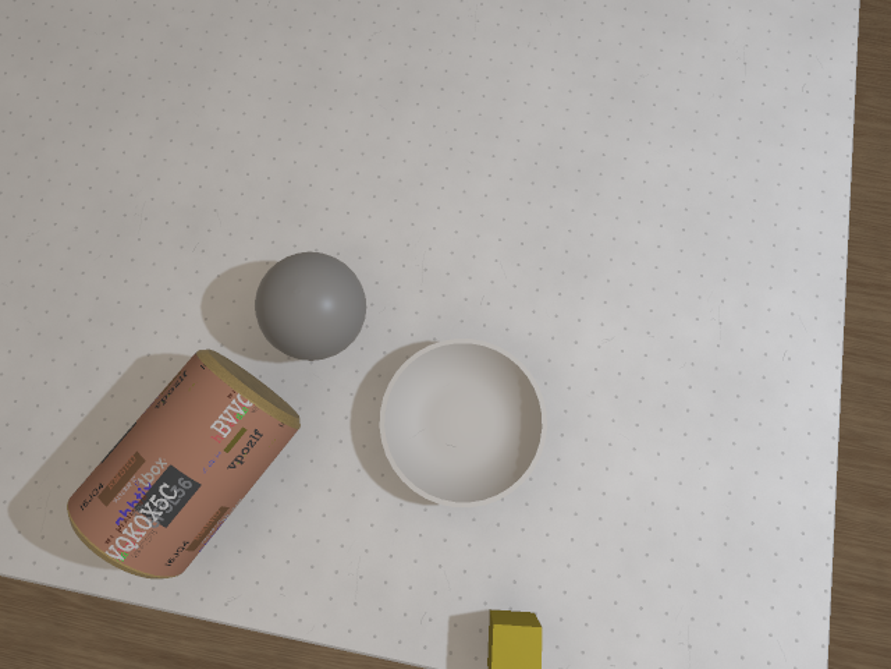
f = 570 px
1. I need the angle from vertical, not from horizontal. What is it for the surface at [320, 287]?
about 67 deg
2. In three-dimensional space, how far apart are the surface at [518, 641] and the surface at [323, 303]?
about 216 mm
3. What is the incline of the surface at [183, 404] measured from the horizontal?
about 17 deg
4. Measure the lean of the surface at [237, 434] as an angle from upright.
about 55 deg
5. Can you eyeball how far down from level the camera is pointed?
about 78 deg
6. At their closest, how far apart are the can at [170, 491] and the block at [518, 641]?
about 154 mm
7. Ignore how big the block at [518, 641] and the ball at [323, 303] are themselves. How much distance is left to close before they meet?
about 178 mm
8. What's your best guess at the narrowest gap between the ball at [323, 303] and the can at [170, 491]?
about 24 mm
